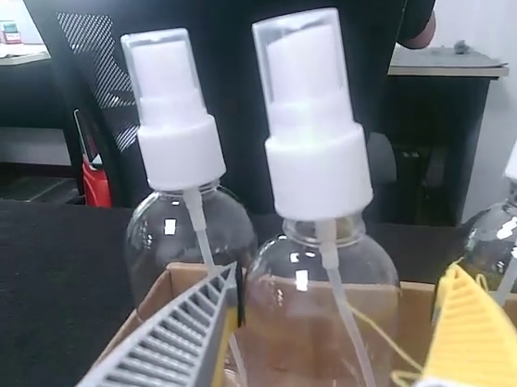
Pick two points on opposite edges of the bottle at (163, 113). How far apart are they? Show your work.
Physical span ≈ 7.4 cm
Edge pixels: (147, 33), (193, 262)
Span in the image = √((193 - 147)² + (262 - 33)²) = 234 px
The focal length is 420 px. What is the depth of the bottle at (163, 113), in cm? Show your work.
Depth = focal length × physical span / span in the image = 420 × 7.4 / 234 = 13.3 cm
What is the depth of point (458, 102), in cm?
145.1
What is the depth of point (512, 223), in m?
0.140
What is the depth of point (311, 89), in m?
0.103
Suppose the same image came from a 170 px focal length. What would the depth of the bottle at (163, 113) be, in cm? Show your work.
Depth = focal length × physical span / span in the image = 170 × 7.4 / 234 = 5.4 cm
